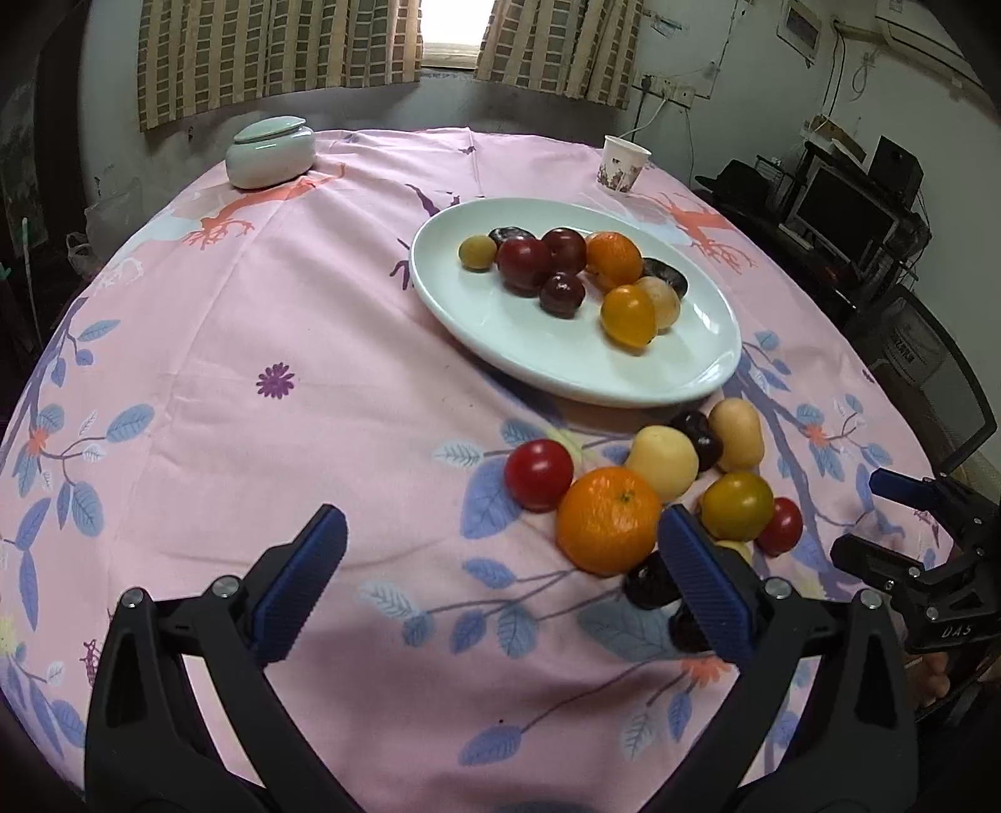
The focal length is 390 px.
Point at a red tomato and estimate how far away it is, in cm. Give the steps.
Location: (540, 474)
Endpoints: (519, 503), (557, 442)
Span in the image = sqrt((557 - 519)^2 + (503 - 442)^2) = 72 px
Actual span ≈ 3.2 cm
Depth = focal length * actual span / span in the image = 390 * 3.2 / 72 = 17.3 cm
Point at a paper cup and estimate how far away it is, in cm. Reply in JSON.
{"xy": [623, 164], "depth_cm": 45.5}
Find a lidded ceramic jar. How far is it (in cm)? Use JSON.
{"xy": [271, 152], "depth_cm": 36.0}
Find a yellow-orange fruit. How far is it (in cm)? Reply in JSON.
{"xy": [629, 316], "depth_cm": 22.7}
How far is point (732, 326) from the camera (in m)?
0.256
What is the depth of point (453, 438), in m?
0.194
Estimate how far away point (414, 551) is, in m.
0.153
